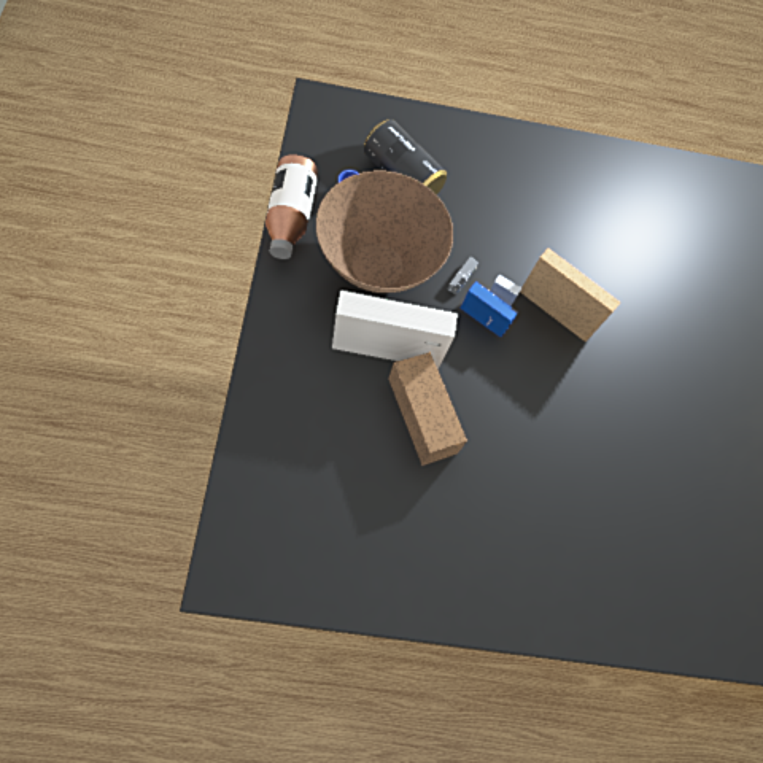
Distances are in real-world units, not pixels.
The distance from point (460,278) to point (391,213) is 13.5 centimeters.
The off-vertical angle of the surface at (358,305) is 90°.
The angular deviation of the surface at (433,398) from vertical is 90°.
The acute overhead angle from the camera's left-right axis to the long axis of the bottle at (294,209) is 83°.
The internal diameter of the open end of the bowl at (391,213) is 18.1 centimeters.
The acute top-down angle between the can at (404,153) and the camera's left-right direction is 49°.
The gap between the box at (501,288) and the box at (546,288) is 2.7 centimeters.
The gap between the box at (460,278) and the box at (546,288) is 7.2 centimeters.
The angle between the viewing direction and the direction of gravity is 23°.
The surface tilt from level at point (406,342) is 90°.
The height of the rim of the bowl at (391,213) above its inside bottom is 9.6 centimeters.
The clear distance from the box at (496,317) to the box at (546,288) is 6.2 centimeters.
